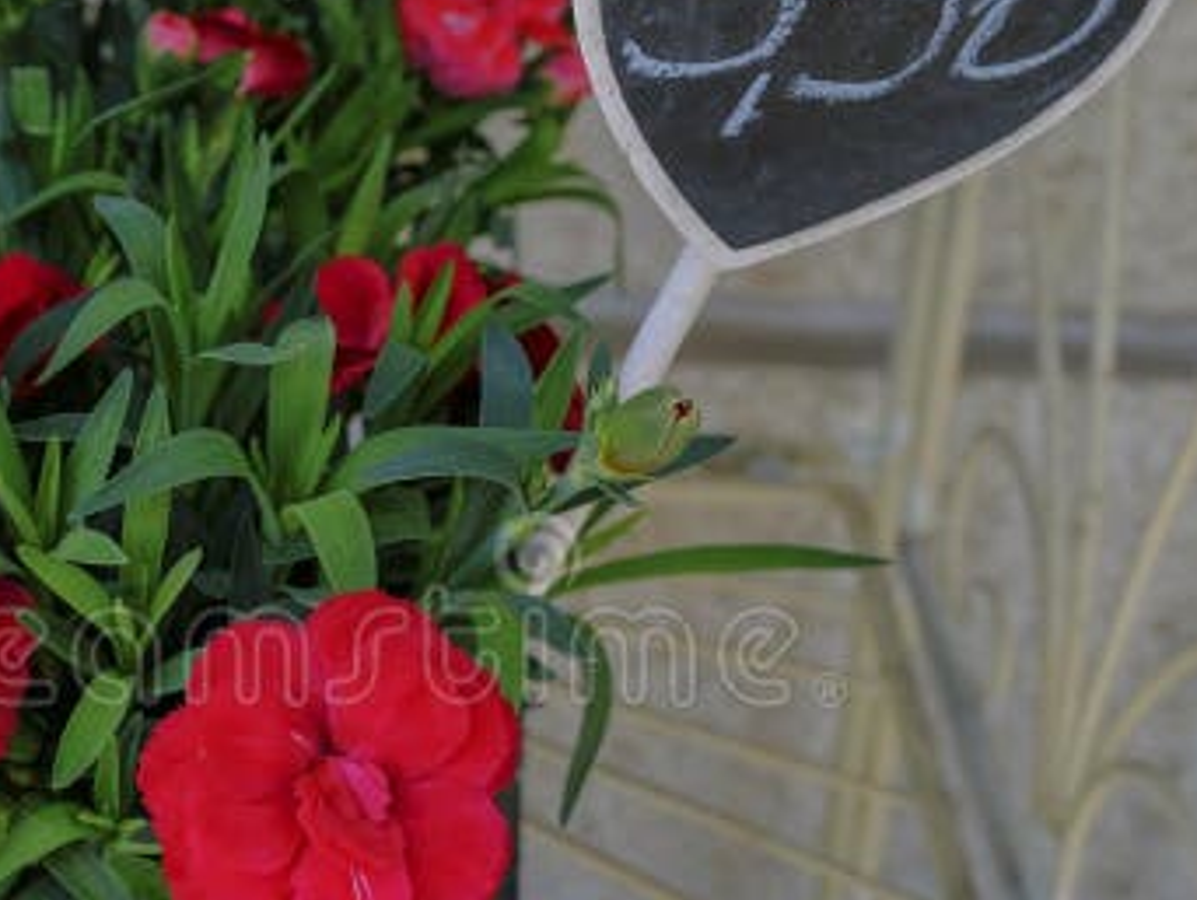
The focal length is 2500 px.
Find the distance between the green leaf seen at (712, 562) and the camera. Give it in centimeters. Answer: 35.4 centimeters
